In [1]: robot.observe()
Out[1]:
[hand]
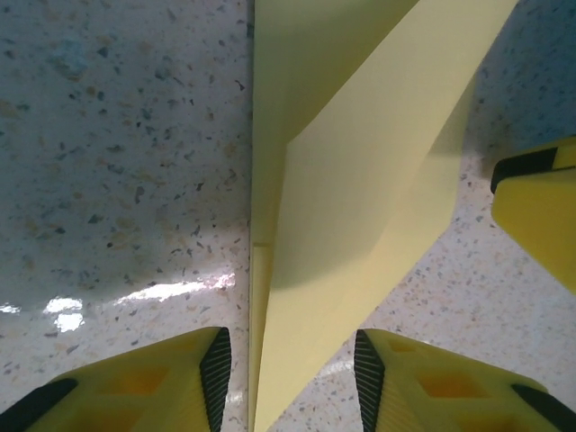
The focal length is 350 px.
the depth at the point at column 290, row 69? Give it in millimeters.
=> 107
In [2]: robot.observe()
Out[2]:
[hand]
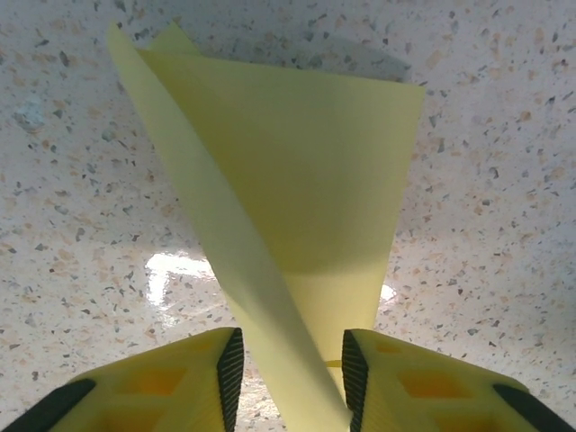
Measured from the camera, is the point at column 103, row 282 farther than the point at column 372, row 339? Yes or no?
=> yes
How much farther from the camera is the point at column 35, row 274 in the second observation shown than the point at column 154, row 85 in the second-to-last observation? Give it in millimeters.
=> 22
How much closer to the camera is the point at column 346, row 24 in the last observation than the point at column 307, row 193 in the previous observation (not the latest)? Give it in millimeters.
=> 23
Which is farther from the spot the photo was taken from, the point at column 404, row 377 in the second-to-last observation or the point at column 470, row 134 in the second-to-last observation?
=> point at column 470, row 134 in the second-to-last observation
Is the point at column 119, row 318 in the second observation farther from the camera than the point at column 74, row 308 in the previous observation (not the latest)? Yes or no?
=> yes
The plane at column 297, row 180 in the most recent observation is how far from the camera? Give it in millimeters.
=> 110
